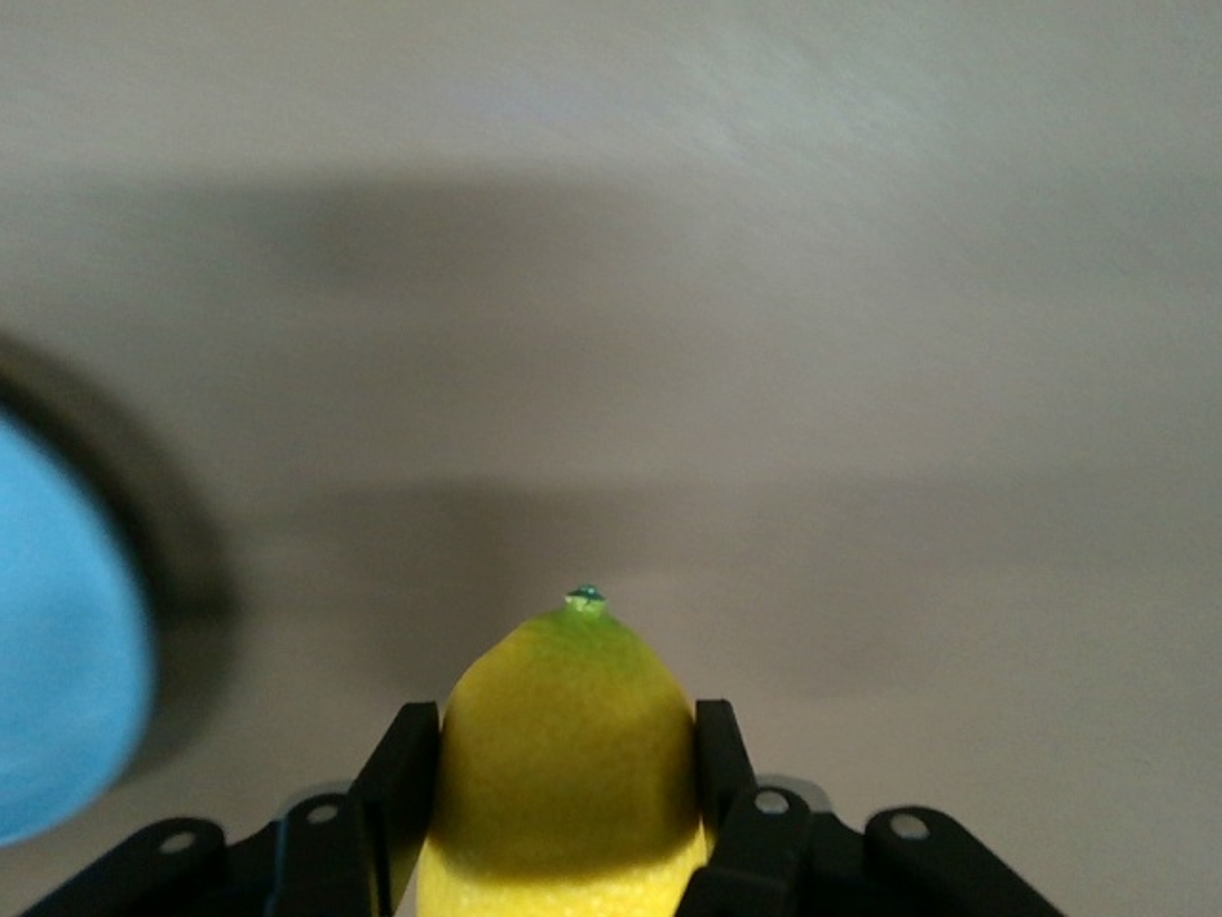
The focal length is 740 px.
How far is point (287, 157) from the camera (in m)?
0.207
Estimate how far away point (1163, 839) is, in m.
0.305
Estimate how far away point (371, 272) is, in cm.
21.9
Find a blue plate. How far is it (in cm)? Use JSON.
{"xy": [79, 663], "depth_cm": 24.8}
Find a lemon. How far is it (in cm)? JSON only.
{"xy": [566, 812], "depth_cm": 12.4}
